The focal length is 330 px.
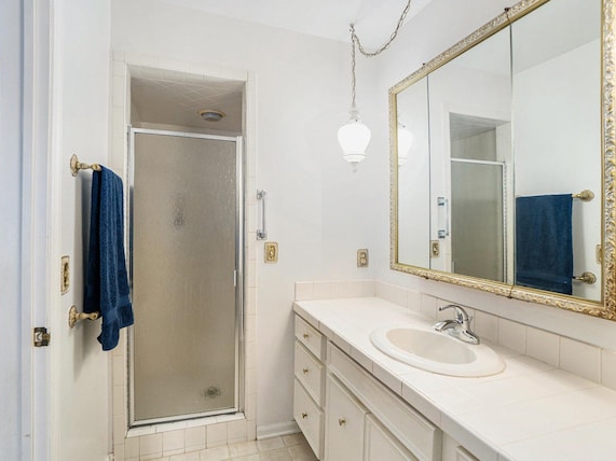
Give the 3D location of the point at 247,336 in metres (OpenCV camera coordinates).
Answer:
(-0.36, 0.64, 1.98)

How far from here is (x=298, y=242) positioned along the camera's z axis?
2064mm

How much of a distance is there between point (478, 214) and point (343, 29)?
4.58 feet

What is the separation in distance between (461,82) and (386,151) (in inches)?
25.9

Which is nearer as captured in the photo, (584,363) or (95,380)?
(584,363)

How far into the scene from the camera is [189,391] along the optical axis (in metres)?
2.04

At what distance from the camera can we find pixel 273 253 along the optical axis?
200 centimetres

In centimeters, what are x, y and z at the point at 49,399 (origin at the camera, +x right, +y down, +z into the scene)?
(-70, 46, 89)

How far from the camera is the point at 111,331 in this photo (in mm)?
1275

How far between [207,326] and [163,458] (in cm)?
73

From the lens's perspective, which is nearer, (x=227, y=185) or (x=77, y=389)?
(x=77, y=389)

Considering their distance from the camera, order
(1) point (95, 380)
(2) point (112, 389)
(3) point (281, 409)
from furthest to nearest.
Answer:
(3) point (281, 409), (2) point (112, 389), (1) point (95, 380)

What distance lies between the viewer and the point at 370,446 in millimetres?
1197

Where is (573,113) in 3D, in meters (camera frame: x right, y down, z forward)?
(0.84, -0.37, 1.06)

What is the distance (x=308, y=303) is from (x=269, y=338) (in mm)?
325

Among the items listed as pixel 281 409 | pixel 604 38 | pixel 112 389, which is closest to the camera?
pixel 604 38

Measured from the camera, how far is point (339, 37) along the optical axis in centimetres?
209

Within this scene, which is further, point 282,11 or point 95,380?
point 282,11

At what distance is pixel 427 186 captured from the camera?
5.70ft

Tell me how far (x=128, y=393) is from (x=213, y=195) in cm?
124

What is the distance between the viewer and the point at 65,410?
40.6 inches

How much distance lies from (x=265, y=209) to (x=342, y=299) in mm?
751

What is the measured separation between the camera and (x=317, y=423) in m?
1.66
